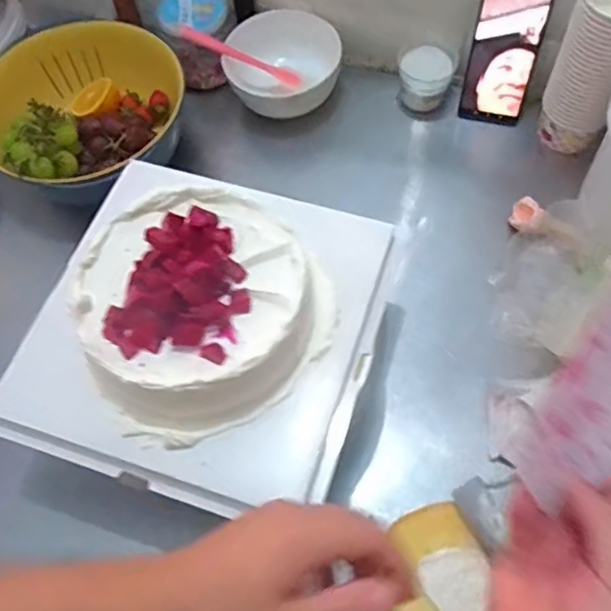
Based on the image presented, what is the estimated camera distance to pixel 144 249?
0.50 meters

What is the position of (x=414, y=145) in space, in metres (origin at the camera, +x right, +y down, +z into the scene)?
(0.149, -0.218, 0.841)

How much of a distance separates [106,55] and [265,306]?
1.720ft

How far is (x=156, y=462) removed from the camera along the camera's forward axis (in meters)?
0.48

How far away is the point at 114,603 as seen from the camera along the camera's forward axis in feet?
0.96

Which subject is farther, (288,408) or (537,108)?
(537,108)

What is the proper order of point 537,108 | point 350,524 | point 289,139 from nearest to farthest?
point 350,524, point 537,108, point 289,139

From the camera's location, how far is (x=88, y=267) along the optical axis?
19.67 inches

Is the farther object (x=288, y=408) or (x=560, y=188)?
(x=560, y=188)

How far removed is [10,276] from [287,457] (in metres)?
0.53

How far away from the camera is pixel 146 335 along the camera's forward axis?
468 millimetres

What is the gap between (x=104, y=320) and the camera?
479 mm

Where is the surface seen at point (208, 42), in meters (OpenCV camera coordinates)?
(-0.124, -0.335, 0.791)

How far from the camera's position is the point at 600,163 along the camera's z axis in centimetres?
64.5

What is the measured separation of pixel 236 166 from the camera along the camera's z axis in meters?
0.91

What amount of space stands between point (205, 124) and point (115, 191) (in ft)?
1.05

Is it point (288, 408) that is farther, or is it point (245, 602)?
point (288, 408)

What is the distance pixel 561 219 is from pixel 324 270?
0.31 metres

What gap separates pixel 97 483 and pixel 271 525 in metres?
0.46

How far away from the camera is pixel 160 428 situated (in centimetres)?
48.7

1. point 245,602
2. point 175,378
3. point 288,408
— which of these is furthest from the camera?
point 288,408

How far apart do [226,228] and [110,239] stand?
0.09 m

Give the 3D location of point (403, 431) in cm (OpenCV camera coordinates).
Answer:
(10.1, 12.9, 64.2)
